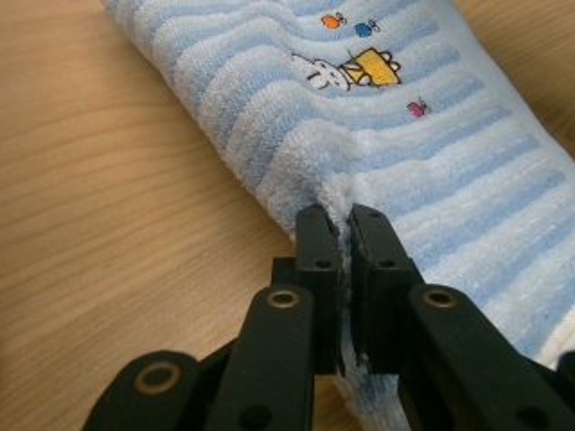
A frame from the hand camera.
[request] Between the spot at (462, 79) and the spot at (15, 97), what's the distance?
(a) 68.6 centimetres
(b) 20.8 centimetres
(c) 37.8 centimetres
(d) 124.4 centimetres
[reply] b
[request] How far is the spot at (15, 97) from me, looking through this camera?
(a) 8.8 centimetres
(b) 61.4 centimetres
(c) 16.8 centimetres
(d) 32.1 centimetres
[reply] c
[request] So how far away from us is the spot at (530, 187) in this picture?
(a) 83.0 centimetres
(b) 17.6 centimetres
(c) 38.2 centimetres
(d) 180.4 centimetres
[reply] b
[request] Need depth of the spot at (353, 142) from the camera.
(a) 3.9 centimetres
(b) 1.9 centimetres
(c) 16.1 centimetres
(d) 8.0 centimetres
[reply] c
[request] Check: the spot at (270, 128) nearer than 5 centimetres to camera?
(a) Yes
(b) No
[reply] b
